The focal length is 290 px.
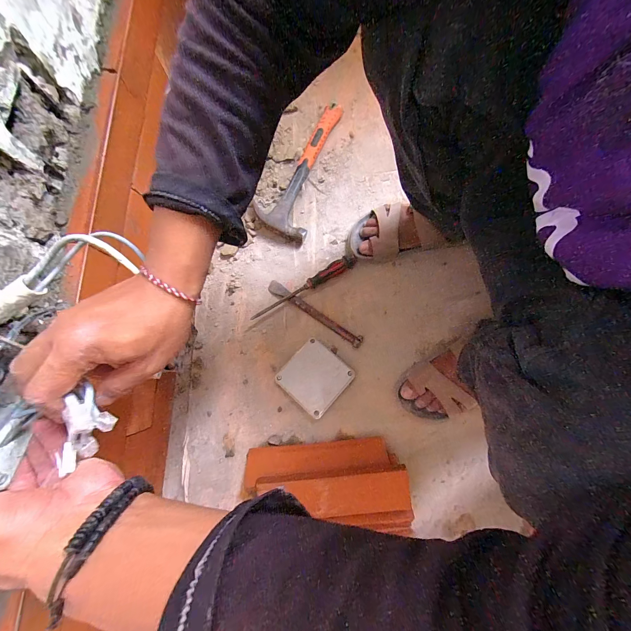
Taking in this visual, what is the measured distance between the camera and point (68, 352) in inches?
7.67

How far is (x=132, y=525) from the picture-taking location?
0.165 m

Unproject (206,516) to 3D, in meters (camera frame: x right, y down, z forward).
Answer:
(-0.069, 0.127, 0.180)

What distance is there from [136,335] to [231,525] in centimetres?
14.2

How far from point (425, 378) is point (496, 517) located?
0.256 metres

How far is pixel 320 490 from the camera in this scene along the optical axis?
43.1cm

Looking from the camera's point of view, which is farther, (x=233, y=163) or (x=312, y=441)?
(x=312, y=441)

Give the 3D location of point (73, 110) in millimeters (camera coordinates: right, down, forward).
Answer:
(-283, -240, 334)

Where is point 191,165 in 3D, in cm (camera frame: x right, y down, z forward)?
(-8.8, -10.7, 20.4)

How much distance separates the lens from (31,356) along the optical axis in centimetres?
20.3

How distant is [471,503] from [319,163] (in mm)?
701

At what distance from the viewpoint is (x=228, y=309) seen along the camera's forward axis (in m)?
0.545

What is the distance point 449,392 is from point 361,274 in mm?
267

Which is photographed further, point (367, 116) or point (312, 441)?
point (367, 116)

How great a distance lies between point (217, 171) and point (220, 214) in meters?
0.030

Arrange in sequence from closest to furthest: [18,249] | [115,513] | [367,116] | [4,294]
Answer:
1. [115,513]
2. [4,294]
3. [18,249]
4. [367,116]

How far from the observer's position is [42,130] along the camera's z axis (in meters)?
0.303

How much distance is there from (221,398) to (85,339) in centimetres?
34.6

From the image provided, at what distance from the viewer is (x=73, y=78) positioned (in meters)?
0.327

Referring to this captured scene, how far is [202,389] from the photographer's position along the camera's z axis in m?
0.517

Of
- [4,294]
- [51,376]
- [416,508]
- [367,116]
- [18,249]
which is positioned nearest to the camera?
[51,376]

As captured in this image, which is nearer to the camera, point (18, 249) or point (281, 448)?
point (18, 249)

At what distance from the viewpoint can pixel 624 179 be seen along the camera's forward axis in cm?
26.4
